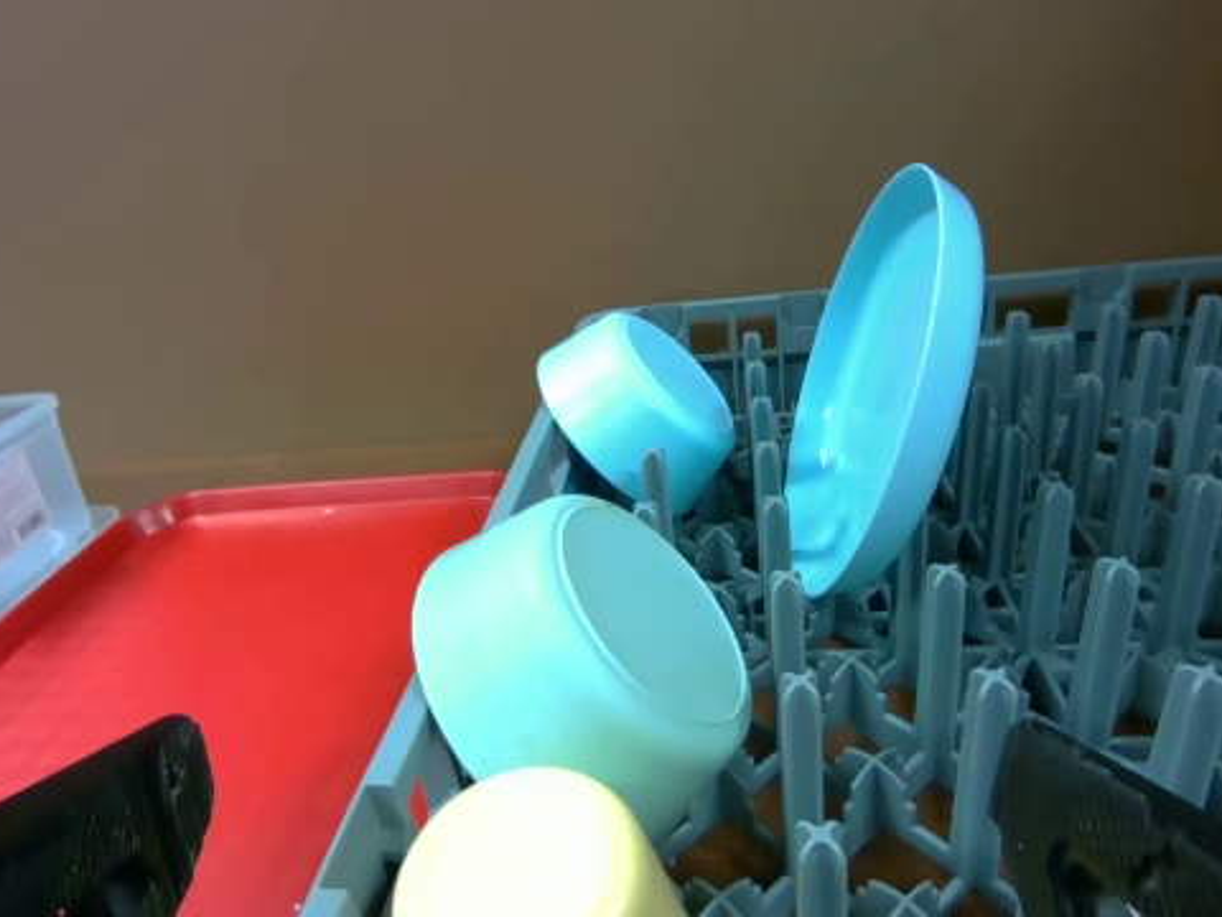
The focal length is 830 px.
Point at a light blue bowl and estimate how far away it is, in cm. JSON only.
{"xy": [897, 340], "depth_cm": 38.4}
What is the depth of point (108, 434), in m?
0.70
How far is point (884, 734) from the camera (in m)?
0.32
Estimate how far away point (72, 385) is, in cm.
68.4
